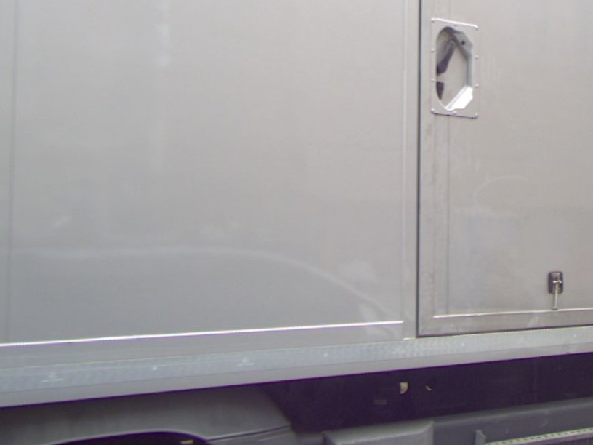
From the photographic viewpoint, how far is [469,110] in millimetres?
2269

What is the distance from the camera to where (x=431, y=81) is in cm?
222

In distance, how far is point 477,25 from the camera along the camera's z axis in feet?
7.32

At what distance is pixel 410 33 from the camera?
85.3 inches

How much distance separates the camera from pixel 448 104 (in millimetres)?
2246

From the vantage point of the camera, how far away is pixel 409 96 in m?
2.16

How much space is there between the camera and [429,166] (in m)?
2.18
